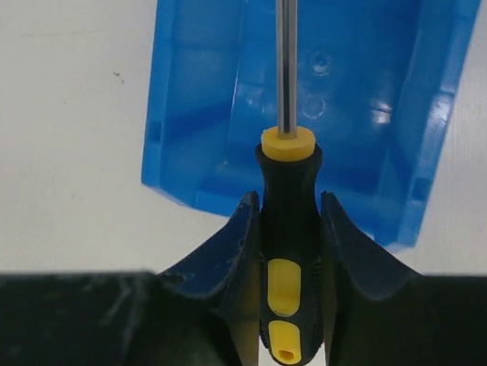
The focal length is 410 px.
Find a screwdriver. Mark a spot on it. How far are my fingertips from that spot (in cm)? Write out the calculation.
Where the fingertips would meet: at (294, 202), depth: about 14.9 cm
Screwdriver: at (287, 151), depth: about 12.0 cm
Ahead = object depth - fingertip depth = 12.0 - 14.9 = -2.9 cm
Right of the fingertips: about -0.2 cm
Down from the fingertips: about -1.8 cm
Distance = sqrt(ahead^2 + right^2 + down^2) = sqrt((-2.9)^2 + (-0.2)^2 + (-1.8)^2) = 3.4 cm
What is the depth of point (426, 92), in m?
0.219
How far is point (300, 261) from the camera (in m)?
0.087
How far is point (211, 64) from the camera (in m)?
0.265
